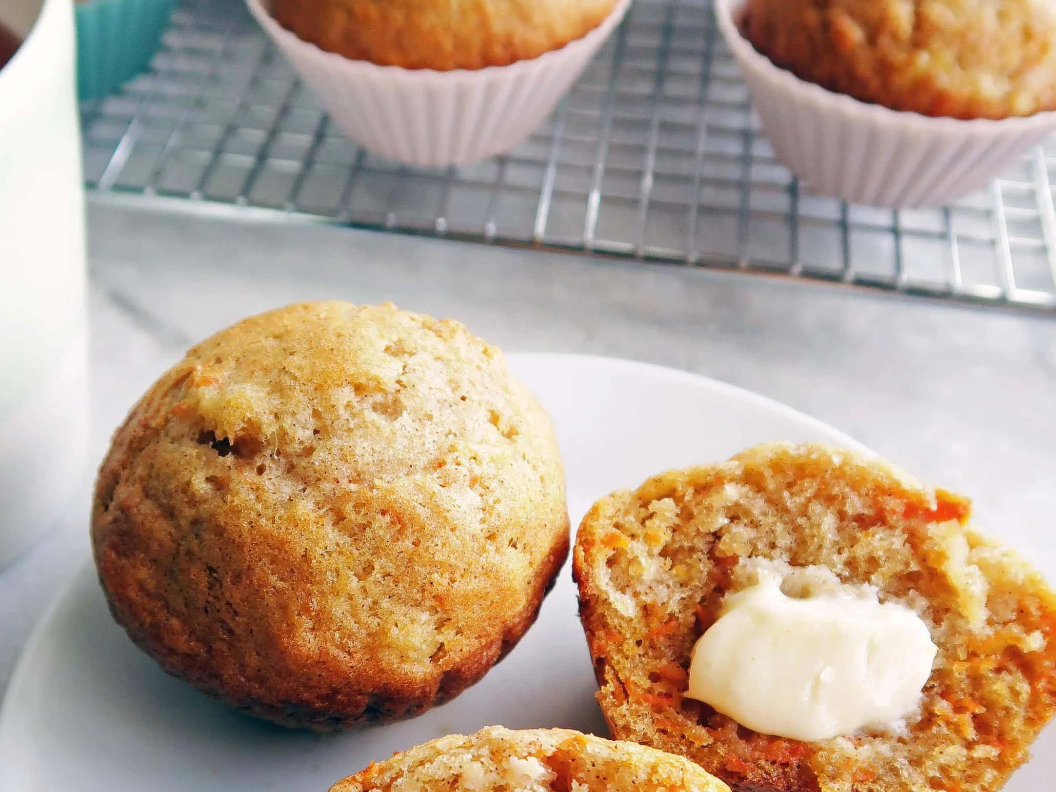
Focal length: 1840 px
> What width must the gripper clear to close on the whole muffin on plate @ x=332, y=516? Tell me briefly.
Probably around 6.4 centimetres.
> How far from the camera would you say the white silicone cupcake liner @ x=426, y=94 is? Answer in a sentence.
It's about 34.8 centimetres away.
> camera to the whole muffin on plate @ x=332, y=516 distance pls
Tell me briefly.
Depth: 24.8 centimetres.
